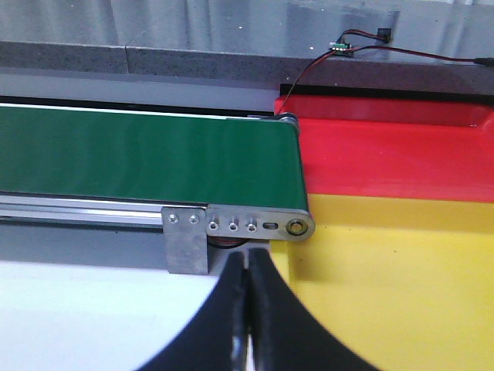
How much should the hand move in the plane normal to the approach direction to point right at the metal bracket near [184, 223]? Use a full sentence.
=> The in-plane displacement from the gripper axis to the metal bracket near [184, 223] amounts to 49 mm to the left and 65 mm down.
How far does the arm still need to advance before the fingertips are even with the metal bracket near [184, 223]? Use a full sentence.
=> Along the tool axis, the metal bracket near [184, 223] sits beyond the tool tip by 163 mm.
